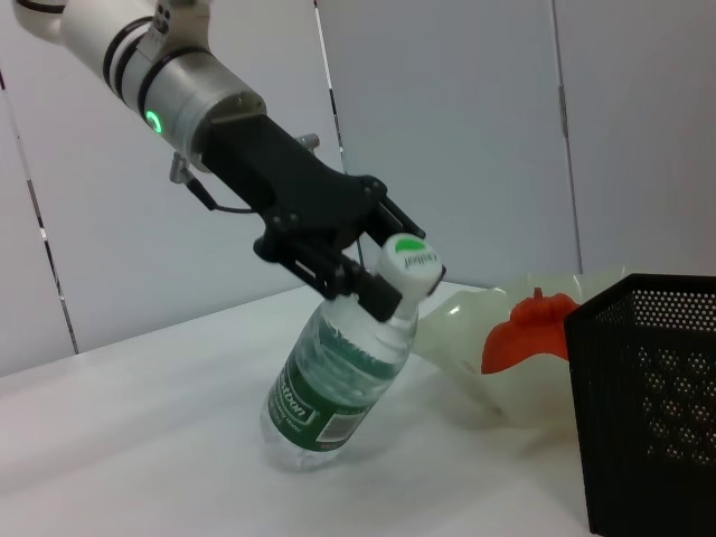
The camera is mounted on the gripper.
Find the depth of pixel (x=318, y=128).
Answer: Roughly 37.7 inches
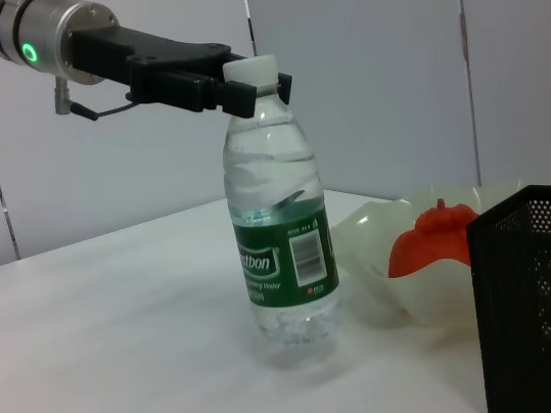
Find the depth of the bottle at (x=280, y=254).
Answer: Roughly 15.2 inches
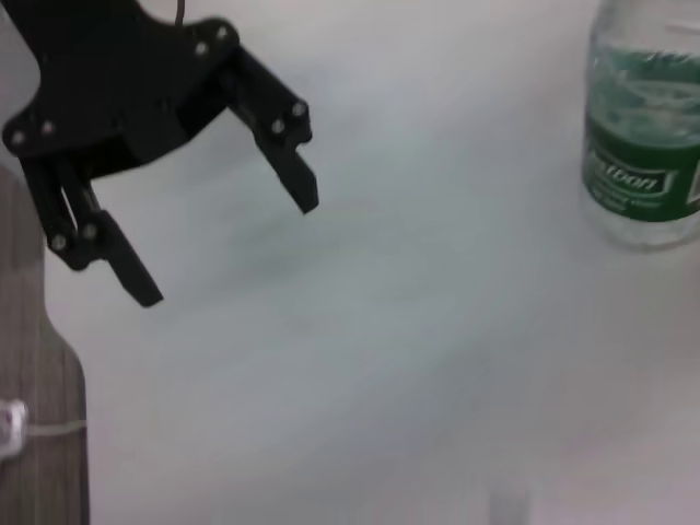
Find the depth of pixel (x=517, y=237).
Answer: Roughly 13.2 inches
